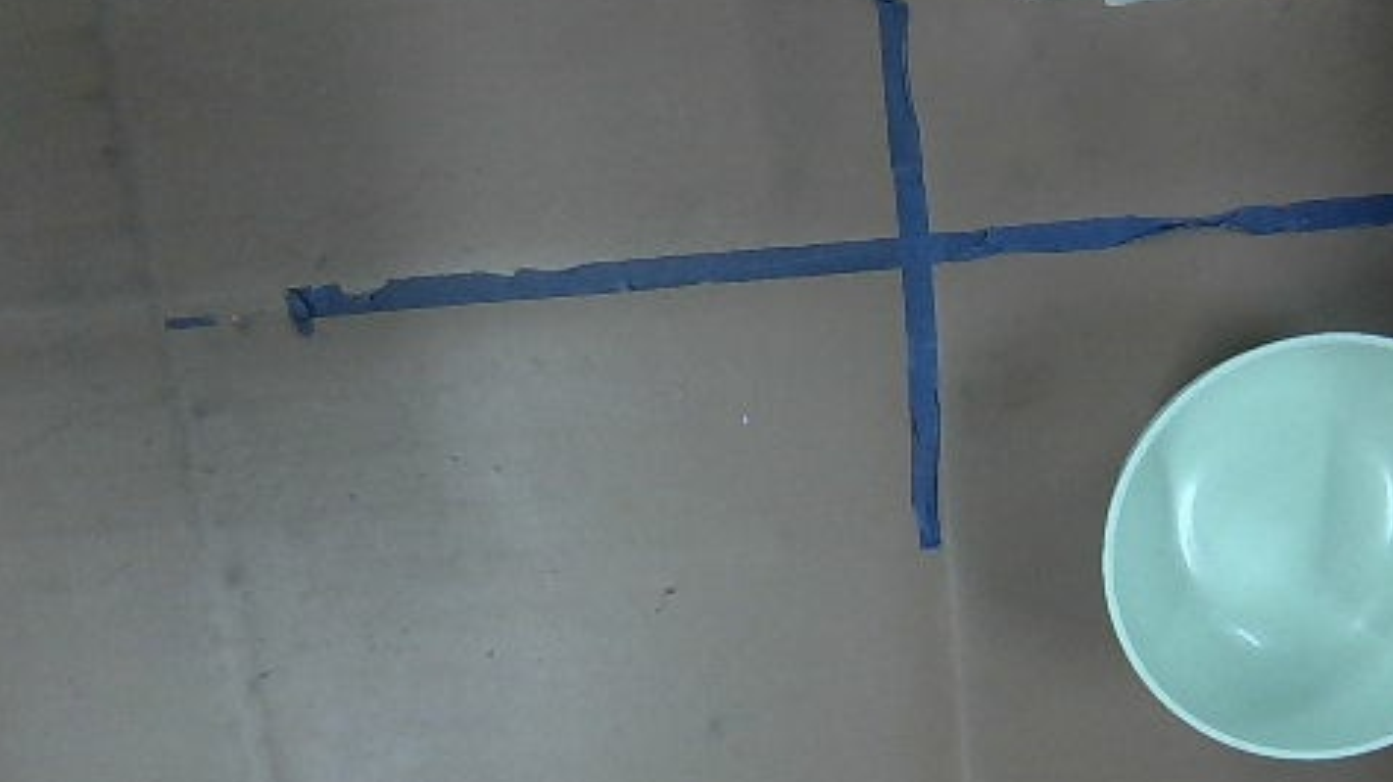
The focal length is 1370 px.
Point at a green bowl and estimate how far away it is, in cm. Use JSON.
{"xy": [1326, 518], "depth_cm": 46.0}
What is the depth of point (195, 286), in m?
0.446
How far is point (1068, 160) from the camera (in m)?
0.440
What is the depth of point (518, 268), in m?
0.446
